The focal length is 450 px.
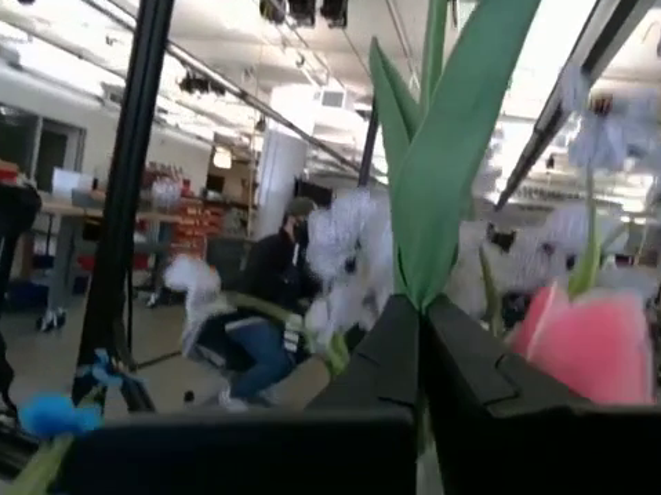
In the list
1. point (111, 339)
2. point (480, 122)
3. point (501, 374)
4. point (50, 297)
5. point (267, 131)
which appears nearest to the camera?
point (501, 374)

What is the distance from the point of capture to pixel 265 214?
536.4cm

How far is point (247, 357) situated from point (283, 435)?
2496 mm

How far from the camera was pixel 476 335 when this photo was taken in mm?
79

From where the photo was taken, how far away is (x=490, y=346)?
0.07 meters

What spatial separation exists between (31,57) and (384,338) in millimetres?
5899

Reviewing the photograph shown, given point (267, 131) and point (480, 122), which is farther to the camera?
point (267, 131)

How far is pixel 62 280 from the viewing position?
366.2 centimetres

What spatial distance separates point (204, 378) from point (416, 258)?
3187 mm

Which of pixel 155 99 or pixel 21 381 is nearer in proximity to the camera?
pixel 155 99

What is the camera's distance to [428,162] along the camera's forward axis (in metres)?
0.10

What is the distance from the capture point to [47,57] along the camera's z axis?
4842 millimetres

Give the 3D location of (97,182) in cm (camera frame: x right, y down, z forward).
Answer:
(-187.0, -52.5, 375.8)

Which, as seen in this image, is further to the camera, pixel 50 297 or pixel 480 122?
pixel 50 297

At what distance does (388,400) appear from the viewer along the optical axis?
60mm

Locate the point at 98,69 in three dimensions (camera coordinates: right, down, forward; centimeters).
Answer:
(-255.3, -197.7, 513.9)

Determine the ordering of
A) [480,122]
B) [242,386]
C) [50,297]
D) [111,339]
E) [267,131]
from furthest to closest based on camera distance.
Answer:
[267,131]
[50,297]
[242,386]
[111,339]
[480,122]

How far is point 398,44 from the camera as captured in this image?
4.02 meters

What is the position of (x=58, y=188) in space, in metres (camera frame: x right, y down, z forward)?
(-2.128, -0.469, 3.685)

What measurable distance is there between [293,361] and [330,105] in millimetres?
3792

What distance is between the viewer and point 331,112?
5.28 meters

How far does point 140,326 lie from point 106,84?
2928 millimetres
